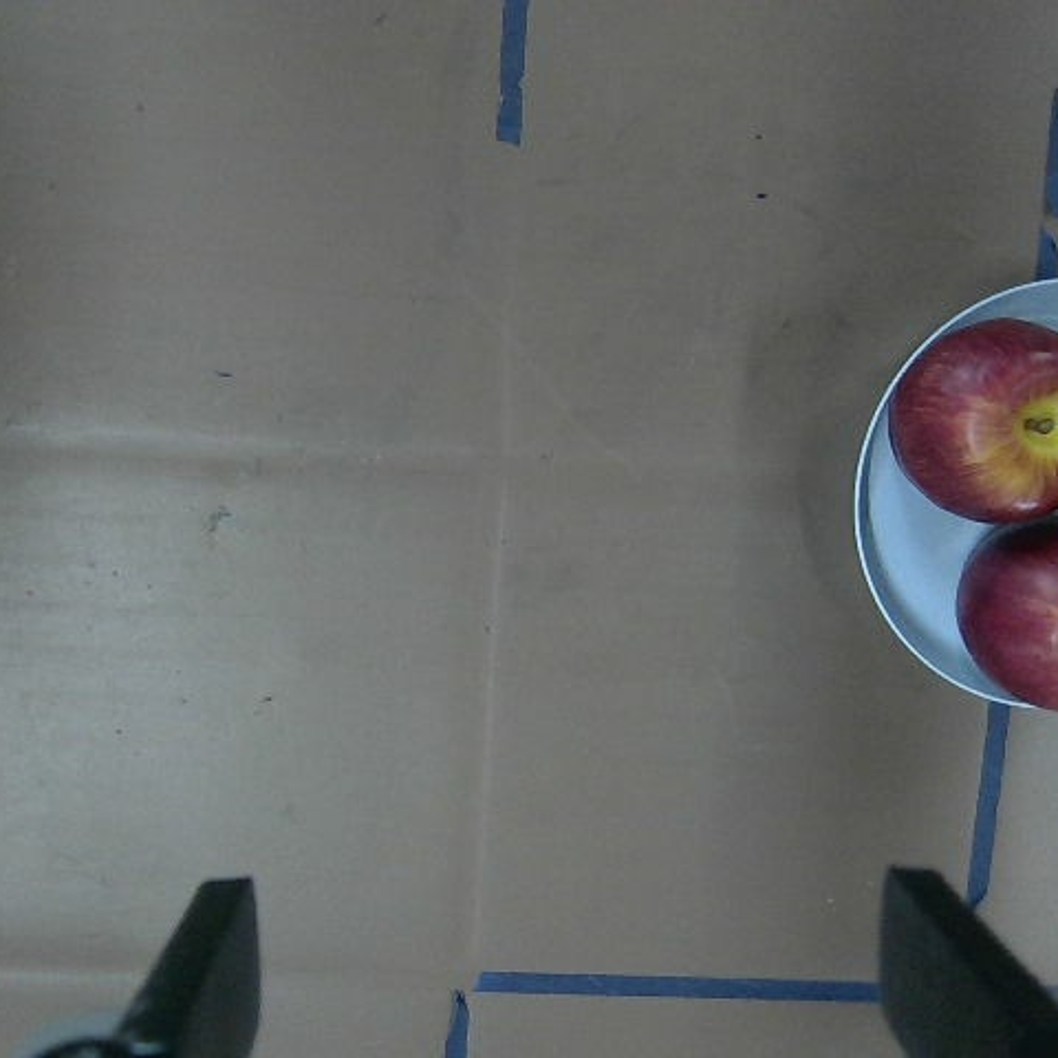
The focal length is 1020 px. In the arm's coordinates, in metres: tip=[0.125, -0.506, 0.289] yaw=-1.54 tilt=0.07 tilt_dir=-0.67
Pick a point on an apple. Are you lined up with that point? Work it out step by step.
Apple: at (1003, 406)
Going straight down, the gripper lands at: (490, 632)
Offset right in the picture: about 0.187 m
Offset up in the picture: about 0.089 m
Picture right, in the arm's axes = (cos(yaw), sin(yaw)) = (cos(-1.54), sin(-1.54)) = (0.031, -1.000)
Picture up, in the arm's axes = (-sin(yaw), cos(yaw)) = (1.000, 0.031)
Move = offset right * picture right + offset up * picture up = 0.187 * (0.031, -1.000) + 0.089 * (1.000, 0.031) = (0.095, -0.184) m
Target = tip + move = (0.125, -0.506) + (0.095, -0.184) = (0.220, -0.690) m
Distance to move = sqrt(0.095^2 + (-0.184)^2) = 0.207 m
Lined up (within 0.02 m)? 0.207 >= 0.02, so no
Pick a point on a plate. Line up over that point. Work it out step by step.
Plate: at (915, 545)
Going straight down, the gripper lands at: (490, 632)
Offset right in the picture: about 0.183 m
Offset up in the picture: about 0.034 m
Picture right, in the arm's axes = (cos(yaw), sin(yaw)) = (cos(-1.54), sin(-1.54)) = (0.031, -1.000)
Picture up, in the arm's axes = (-sin(yaw), cos(yaw)) = (1.000, 0.031)
Move = offset right * picture right + offset up * picture up = 0.183 * (0.031, -1.000) + 0.034 * (1.000, 0.031) = (0.040, -0.182) m
Target = tip + move = (0.125, -0.506) + (0.040, -0.182) = (0.165, -0.688) m
Distance to move = sqrt(0.040^2 + (-0.182)^2) = 0.186 m
Lined up before the move (within 0.02 m)? 0.186 >= 0.02, so no
